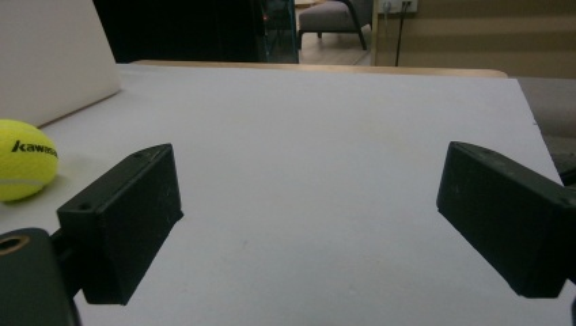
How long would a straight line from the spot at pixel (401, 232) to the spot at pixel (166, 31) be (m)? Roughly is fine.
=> 1.34 metres
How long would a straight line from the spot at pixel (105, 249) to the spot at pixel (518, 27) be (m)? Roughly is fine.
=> 1.56 metres
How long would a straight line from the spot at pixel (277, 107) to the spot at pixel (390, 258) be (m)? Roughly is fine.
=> 0.24 metres
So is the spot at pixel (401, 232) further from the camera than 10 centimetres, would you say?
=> Yes
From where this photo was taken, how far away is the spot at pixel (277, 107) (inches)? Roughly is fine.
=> 14 inches.
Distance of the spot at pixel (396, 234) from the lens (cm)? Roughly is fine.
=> 18 centimetres.
